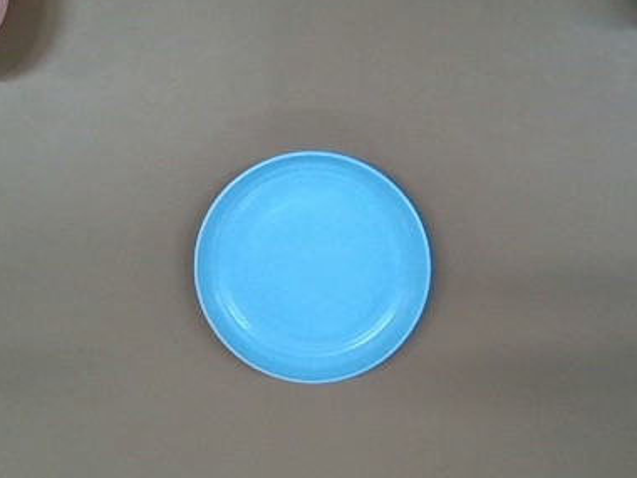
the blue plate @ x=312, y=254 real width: 19.8 centimetres
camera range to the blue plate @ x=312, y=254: 56.1 centimetres
